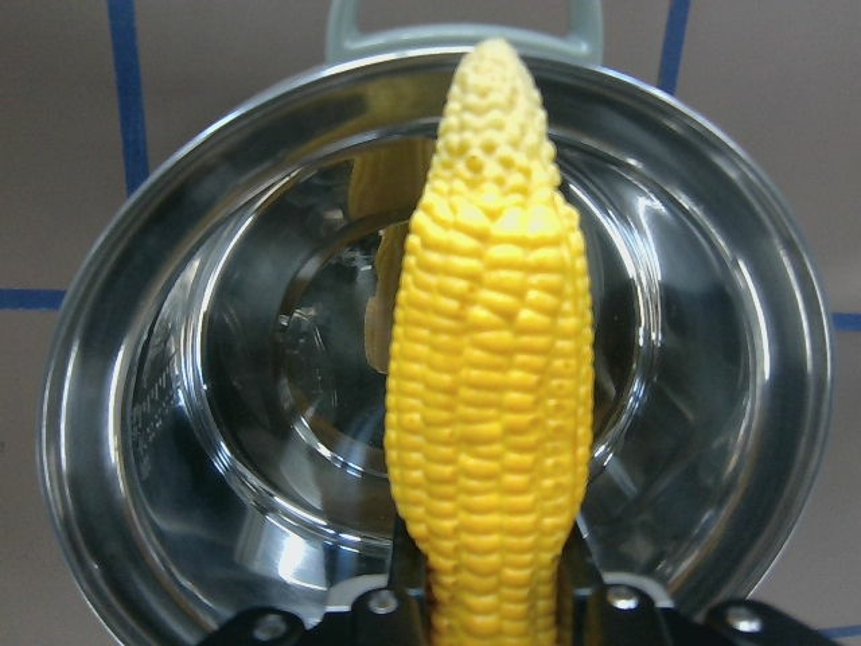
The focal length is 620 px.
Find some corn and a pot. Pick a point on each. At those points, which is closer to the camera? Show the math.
Corn: pixel (489, 423), depth ≈ 13.1 cm
Pot: pixel (210, 424), depth ≈ 26.2 cm
Compare the depths: 13.1 < 26.2
Closer: corn
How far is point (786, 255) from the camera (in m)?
0.181
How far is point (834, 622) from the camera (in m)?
0.430
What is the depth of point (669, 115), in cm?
16.2
